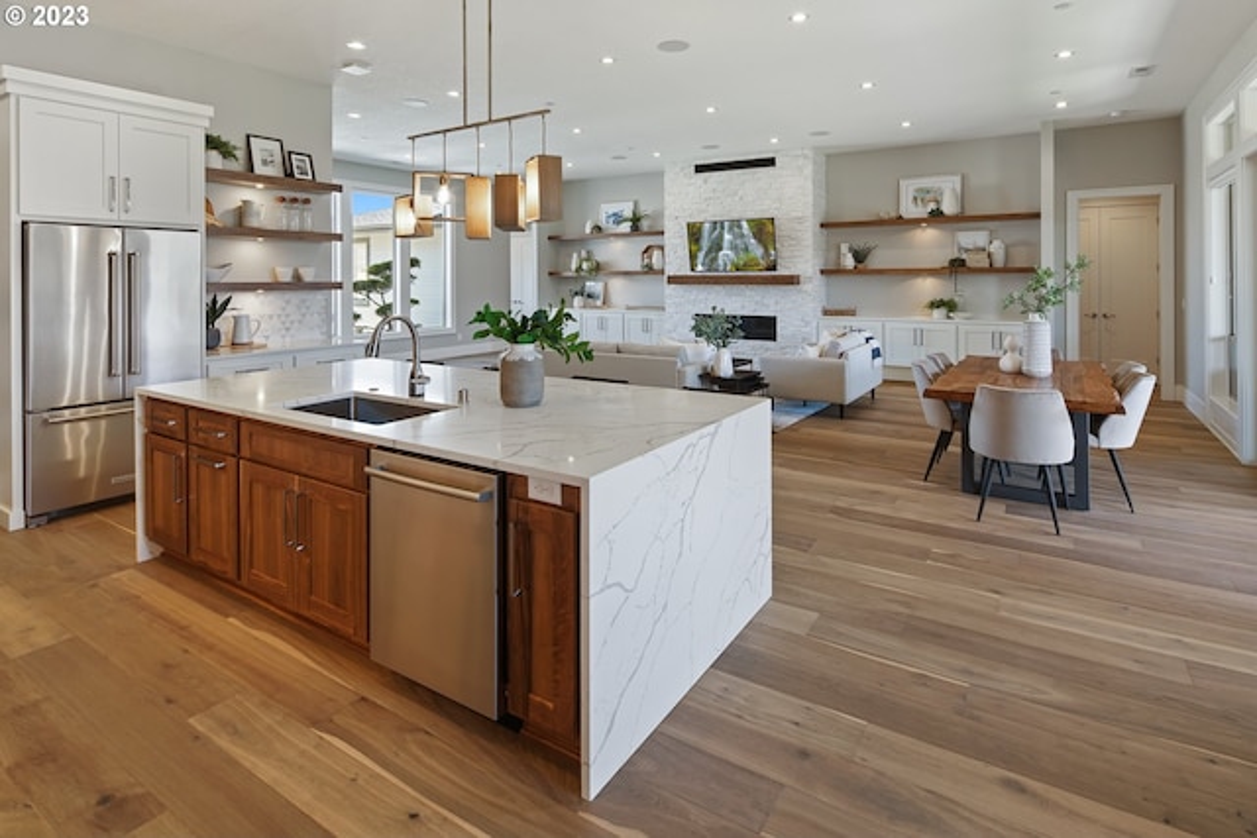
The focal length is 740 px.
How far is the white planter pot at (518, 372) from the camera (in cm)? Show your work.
Endpoints: (521, 344), (521, 408)
Actual span ~ 25.4 cm
Span in the image = 408 - 344 = 64 px
Depth = focal length * actual span / span in the image = 740 * 25.4 / 64 = 293.7 cm
